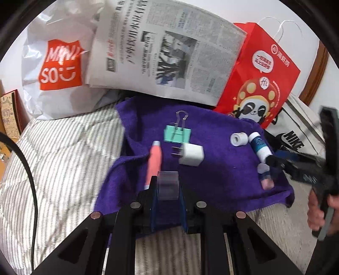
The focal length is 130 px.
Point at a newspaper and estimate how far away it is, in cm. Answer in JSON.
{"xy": [165, 53], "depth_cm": 17.9}
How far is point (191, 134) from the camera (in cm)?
24.5
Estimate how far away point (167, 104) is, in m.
0.241
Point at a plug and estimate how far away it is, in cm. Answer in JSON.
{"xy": [190, 156], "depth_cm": 17.8}
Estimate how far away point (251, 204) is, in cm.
16.9
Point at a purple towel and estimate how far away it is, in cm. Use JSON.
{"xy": [222, 176], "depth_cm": 19.7}
